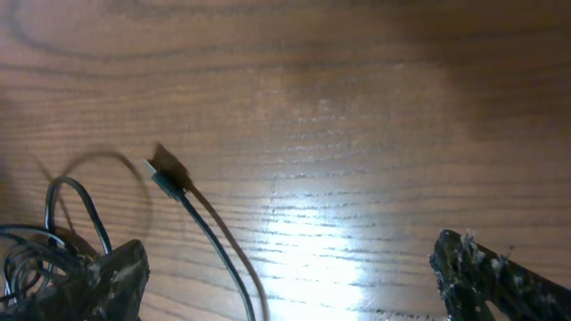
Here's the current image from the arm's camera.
The camera sees point 417,49 at a depth of 135 mm.
Straight-line distance, point 49,107 to point 143,16: 114 mm.
Of point 446,281 and point 59,151, the one in front from the camera's view is point 446,281.
The camera depth at point 49,107 is 220 mm.
Checking point 358,116 against point 143,16, the farther from the camera turns out to be point 143,16.
The camera's distance to point 467,36 comes out to 128 mm.
